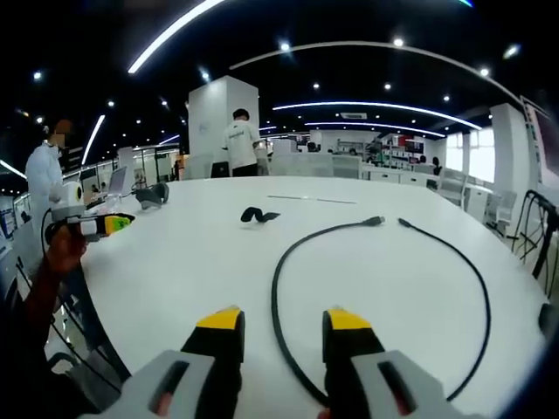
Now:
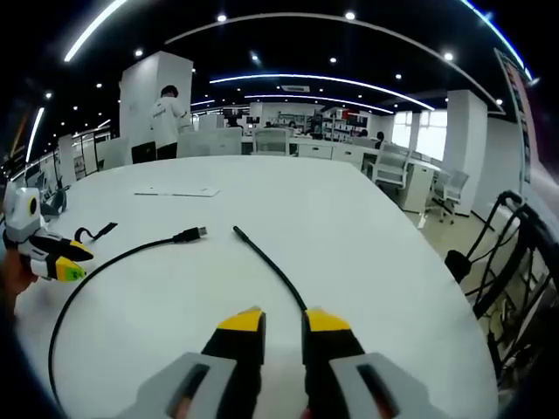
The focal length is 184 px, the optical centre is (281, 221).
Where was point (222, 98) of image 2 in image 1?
[283, 125]
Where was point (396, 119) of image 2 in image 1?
[448, 142]
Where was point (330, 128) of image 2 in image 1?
[388, 155]
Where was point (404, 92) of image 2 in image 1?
[452, 114]
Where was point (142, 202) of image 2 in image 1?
[288, 203]
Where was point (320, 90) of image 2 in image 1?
[377, 116]
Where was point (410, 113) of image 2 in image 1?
[460, 135]
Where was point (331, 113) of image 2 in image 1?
[388, 140]
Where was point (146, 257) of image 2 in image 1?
[348, 234]
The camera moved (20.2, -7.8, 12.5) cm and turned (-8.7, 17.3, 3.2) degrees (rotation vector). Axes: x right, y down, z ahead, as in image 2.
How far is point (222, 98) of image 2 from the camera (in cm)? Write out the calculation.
Same point in image 1: (283, 125)
Lens distortion: too large to triangulate
Estimated depth ≈ 491.1 cm
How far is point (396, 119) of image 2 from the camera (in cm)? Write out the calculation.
Same point in image 1: (448, 142)
Lens distortion: too large to triangulate
Estimated depth ≈ 469.9 cm
